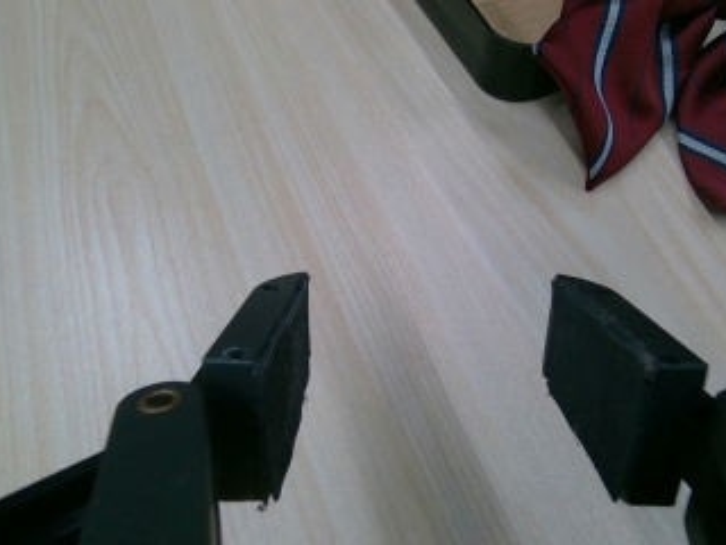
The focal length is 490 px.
Operator: Find the depth of point <139, 42>. Measure in cm. Roughly is fine.
Robot: 24
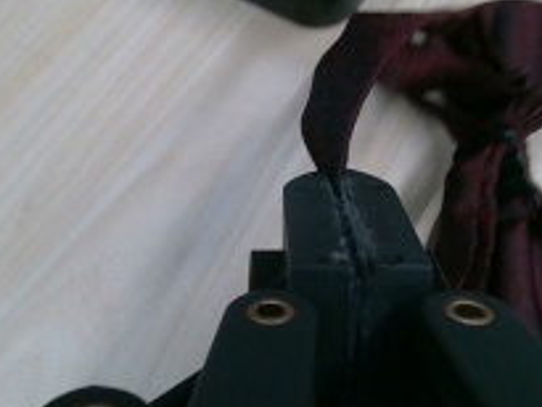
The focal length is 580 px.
Operator: Find the depth of point <152, 154>. Measure in cm. Roughly is fine.
Robot: 20
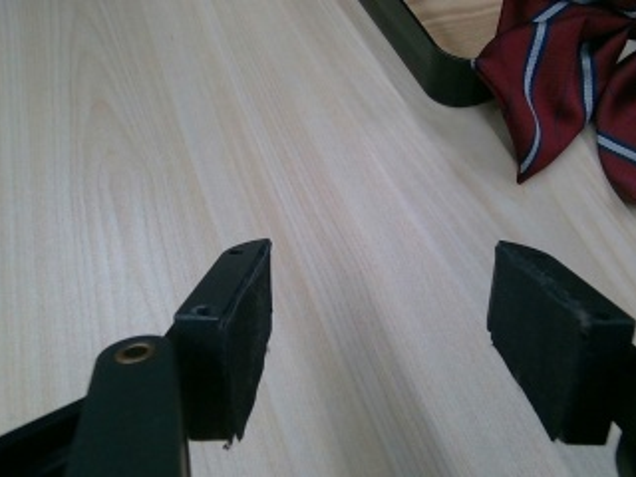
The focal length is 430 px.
Operator: Find the depth of point <163, 233>. Measure in cm. Roughly is fine.
Robot: 20
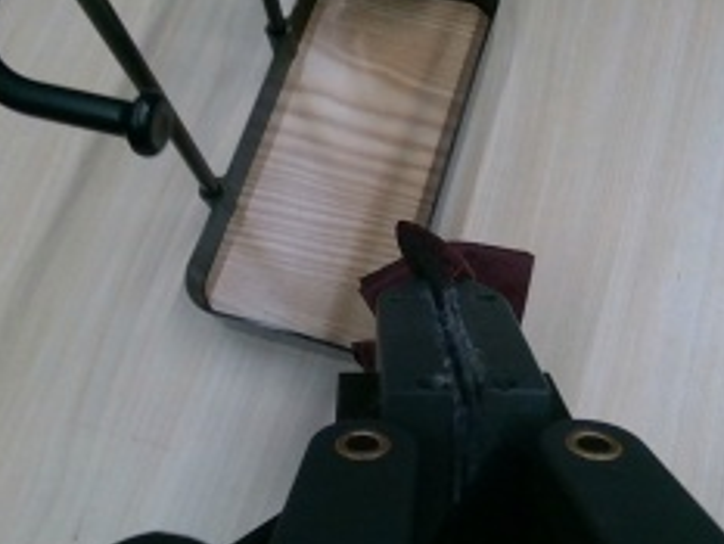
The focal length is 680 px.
Operator: Find the depth of point <697, 402>. Measure in cm. Roughly is fine.
Robot: 28
